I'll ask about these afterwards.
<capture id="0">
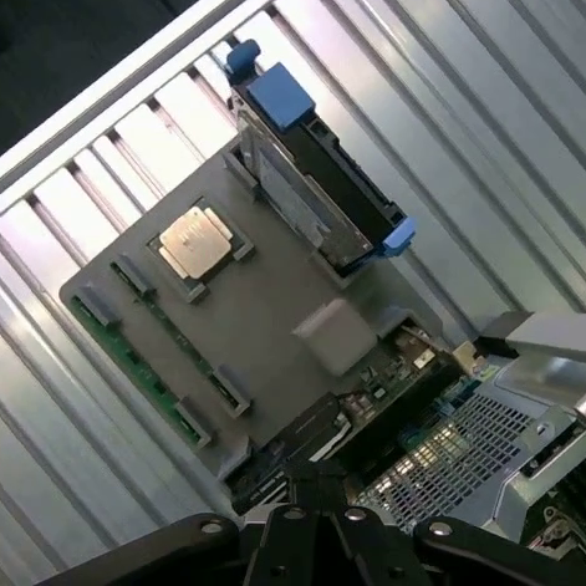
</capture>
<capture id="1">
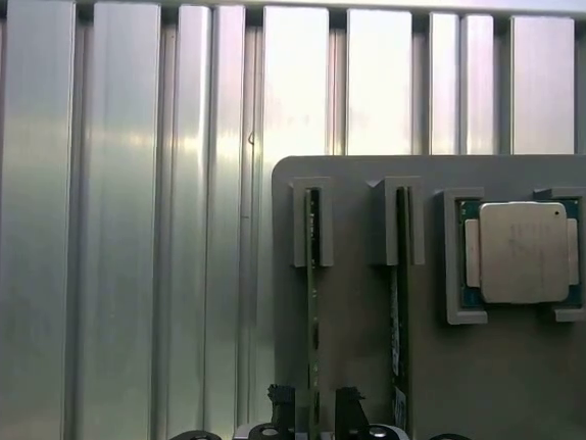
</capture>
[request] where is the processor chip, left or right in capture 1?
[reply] right
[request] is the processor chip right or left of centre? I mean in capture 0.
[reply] left
